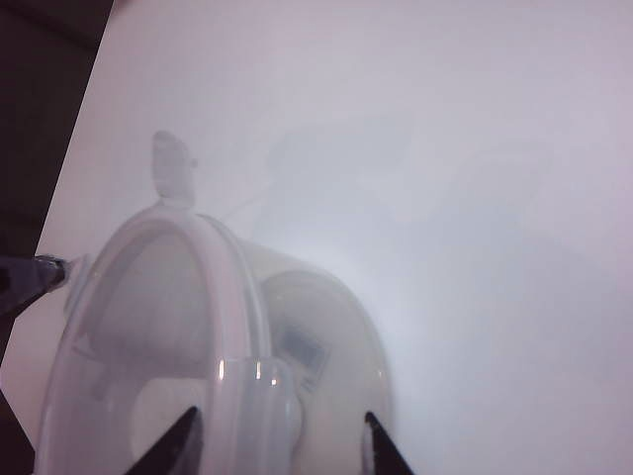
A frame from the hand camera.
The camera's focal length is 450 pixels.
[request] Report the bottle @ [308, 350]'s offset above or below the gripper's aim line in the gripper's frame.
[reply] 2.9in down.
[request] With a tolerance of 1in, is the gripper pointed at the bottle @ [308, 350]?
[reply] Nope.
